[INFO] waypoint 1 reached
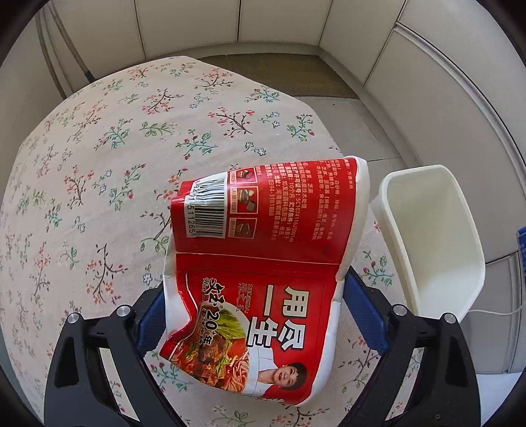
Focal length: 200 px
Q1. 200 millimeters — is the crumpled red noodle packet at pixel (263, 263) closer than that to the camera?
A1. Yes.

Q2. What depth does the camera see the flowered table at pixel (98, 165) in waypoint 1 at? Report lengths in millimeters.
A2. 168 millimeters.

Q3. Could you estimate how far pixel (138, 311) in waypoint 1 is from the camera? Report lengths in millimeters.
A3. 68 millimeters.

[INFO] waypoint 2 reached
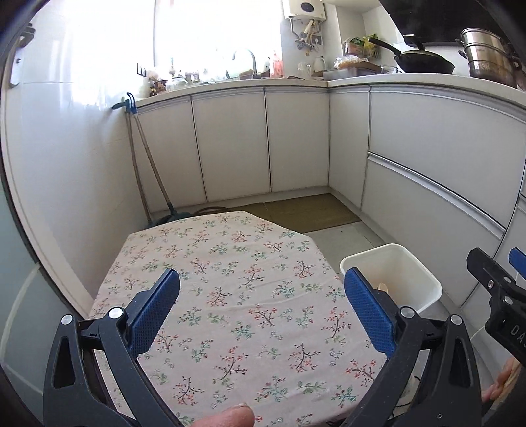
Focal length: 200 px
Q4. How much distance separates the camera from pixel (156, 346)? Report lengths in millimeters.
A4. 281 millimeters.

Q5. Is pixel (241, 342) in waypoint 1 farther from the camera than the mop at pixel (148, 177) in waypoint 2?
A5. No.

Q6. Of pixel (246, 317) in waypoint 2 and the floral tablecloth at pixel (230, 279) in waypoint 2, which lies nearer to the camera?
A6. Pixel (246, 317) in waypoint 2.

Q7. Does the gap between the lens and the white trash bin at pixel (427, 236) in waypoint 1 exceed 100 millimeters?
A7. Yes.

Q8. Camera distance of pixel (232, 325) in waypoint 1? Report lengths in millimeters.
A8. 84 millimeters.

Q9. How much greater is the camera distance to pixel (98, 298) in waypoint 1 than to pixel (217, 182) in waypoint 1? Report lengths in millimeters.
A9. 43 millimeters.

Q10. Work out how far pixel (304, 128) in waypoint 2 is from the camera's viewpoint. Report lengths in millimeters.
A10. 1113 millimeters.

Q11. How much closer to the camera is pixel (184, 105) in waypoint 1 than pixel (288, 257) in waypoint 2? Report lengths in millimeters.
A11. 278 millimeters.

